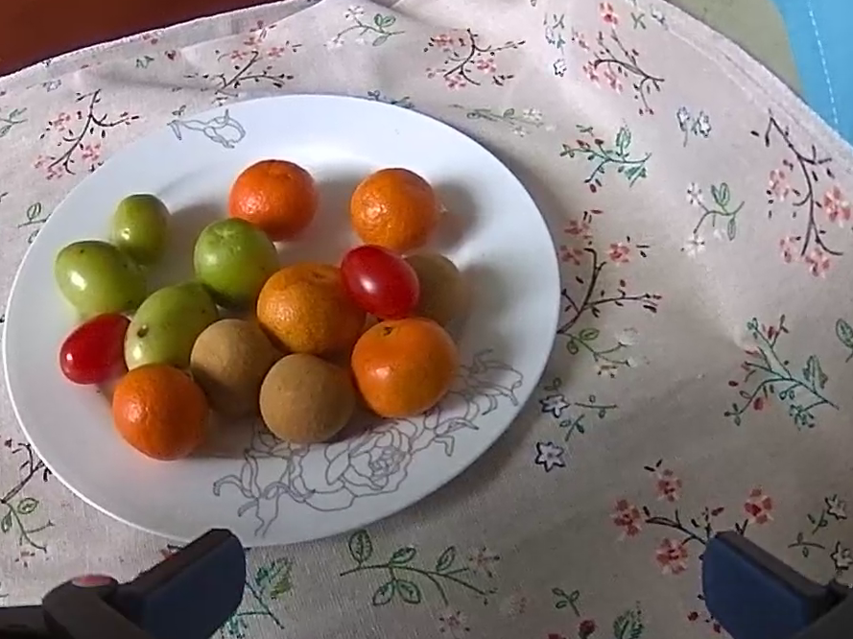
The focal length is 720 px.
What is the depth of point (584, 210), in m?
0.294
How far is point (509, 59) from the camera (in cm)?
35.0
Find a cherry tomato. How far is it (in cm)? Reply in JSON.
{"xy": [384, 285], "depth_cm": 21.4}
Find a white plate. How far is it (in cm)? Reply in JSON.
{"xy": [255, 485], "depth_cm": 20.4}
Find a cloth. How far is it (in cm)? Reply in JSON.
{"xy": [778, 359], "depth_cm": 24.7}
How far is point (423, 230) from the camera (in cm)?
25.1
